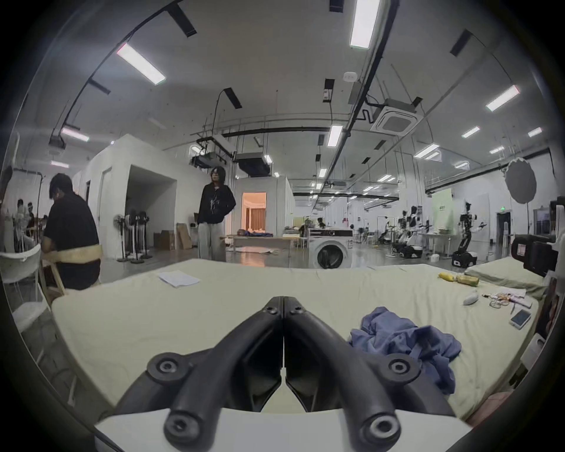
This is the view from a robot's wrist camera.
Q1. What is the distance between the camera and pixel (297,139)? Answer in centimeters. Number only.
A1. 761.5

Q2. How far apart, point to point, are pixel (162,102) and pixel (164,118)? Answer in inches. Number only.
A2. 43.4

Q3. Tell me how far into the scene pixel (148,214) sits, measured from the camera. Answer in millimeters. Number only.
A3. 4796

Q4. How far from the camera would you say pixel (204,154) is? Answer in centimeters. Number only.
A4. 570.1

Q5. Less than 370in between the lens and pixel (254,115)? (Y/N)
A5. Y

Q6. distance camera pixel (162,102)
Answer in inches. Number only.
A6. 152.8

